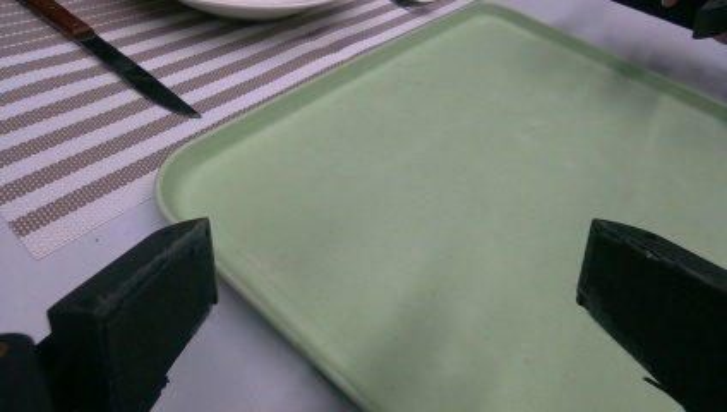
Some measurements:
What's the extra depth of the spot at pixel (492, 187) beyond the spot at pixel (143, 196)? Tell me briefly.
Roughly 0.038 meters farther from the camera.
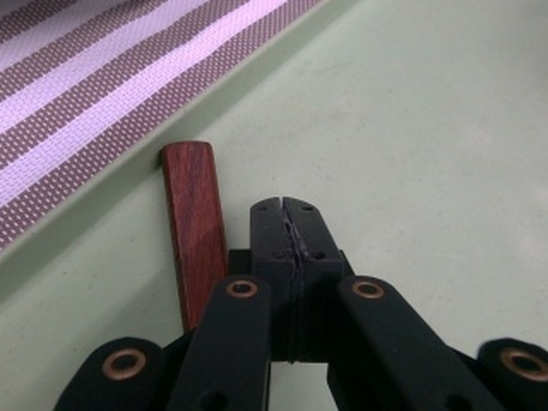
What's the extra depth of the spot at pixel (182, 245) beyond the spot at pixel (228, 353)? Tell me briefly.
Roughly 0.056 meters farther from the camera.
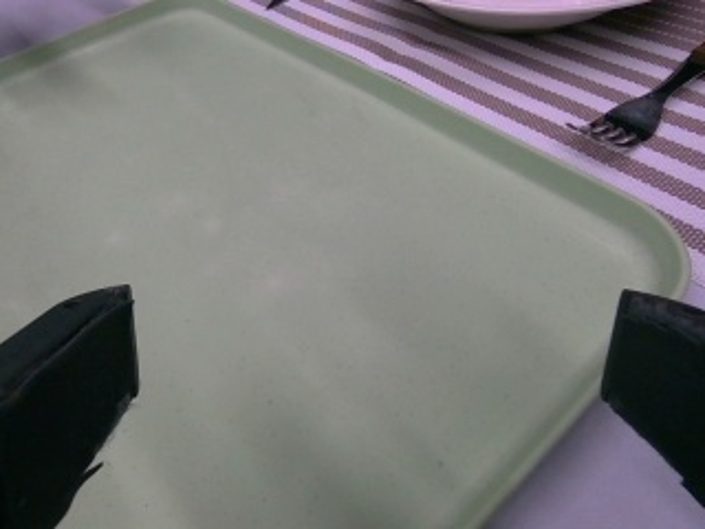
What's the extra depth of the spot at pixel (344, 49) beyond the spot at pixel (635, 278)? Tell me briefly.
Roughly 0.117 meters farther from the camera.
